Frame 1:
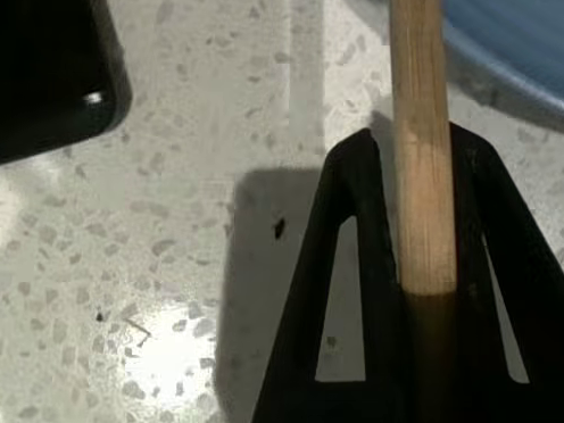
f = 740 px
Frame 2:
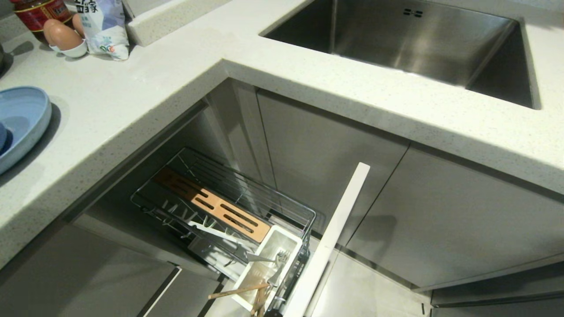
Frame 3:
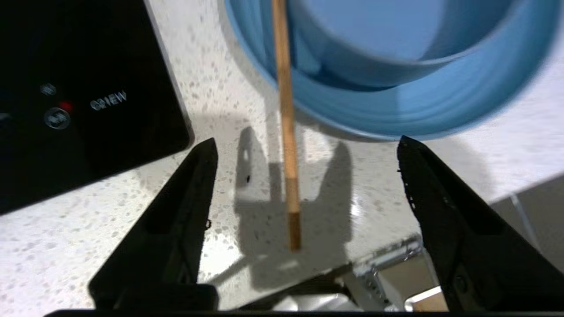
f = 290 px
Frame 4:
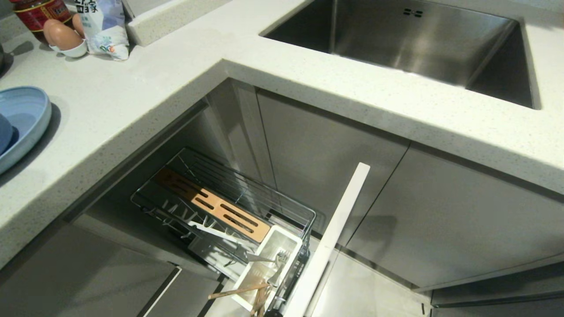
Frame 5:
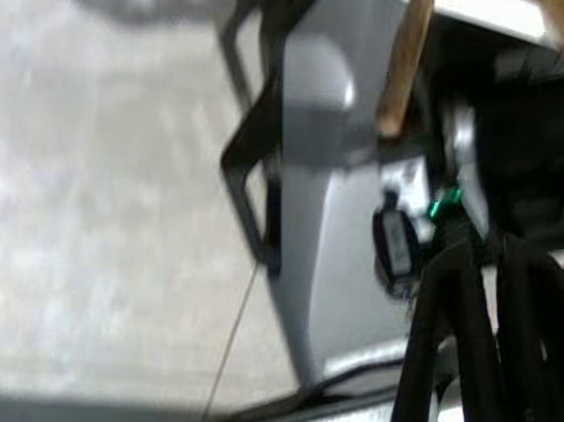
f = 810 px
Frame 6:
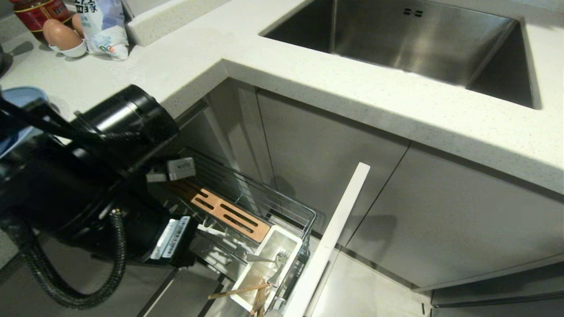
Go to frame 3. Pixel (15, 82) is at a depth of 0.19 metres.
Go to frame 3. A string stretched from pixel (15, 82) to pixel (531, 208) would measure 0.79 metres.
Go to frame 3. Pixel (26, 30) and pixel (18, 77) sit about 0.03 metres from each other.
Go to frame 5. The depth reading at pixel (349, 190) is 0.74 metres.
